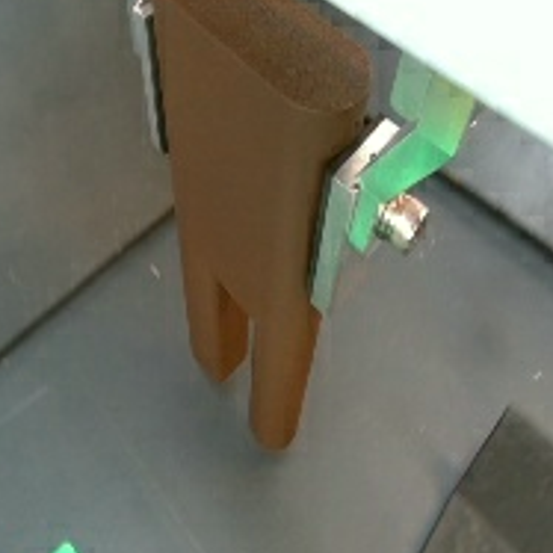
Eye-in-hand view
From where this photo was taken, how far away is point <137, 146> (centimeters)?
~28.9 cm
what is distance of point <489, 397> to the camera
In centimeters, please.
~26.7 cm
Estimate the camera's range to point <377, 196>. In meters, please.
~0.107 m
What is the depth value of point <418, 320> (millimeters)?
~288 mm
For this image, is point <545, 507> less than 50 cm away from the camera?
yes
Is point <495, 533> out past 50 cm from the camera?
no
